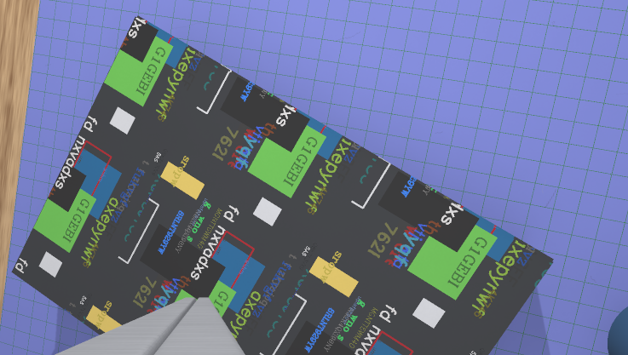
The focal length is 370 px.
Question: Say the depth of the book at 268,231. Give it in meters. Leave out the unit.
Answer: 0.160

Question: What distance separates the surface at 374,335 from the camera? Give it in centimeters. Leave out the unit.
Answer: 15.3

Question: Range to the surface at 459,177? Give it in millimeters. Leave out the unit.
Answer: 169

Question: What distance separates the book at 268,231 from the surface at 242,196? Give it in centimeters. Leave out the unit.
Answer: 1.9

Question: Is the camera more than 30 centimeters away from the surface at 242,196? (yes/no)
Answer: No.

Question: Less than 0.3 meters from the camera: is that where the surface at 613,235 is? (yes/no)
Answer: Yes.

